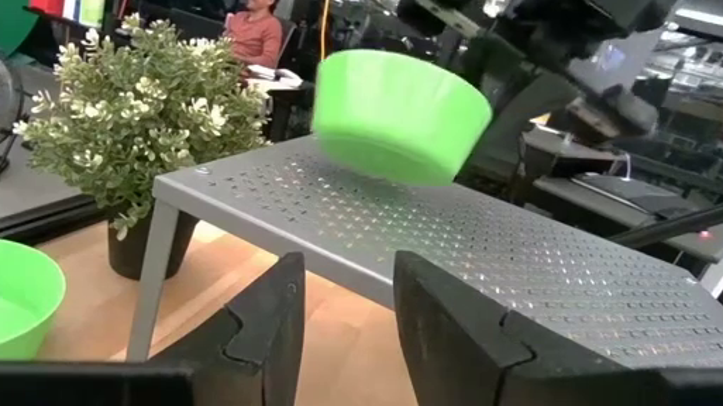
Input: Is a gripper opening of 13 cm too small to fit around the green bowl at [400, 120]?
Output: Nope
Input: In terms of the image's left and right, which way does the small bushy potted plant go to reach the green bowl at [400, 120]?
Output: right
